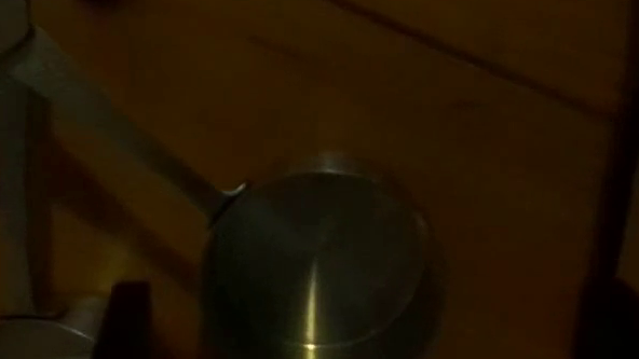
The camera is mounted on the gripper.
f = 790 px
distance from camera to the spot at pixel (x=64, y=209)? Round it.
=> 25 cm
How far is the spot at pixel (x=259, y=53) from me, looking through this camera? Round it.
=> 24 cm
Estimate the camera's range to the spot at pixel (x=158, y=252). Round it.
=> 26 cm
The spot at pixel (x=316, y=206) is how far from the camera? Round it.
=> 24 cm
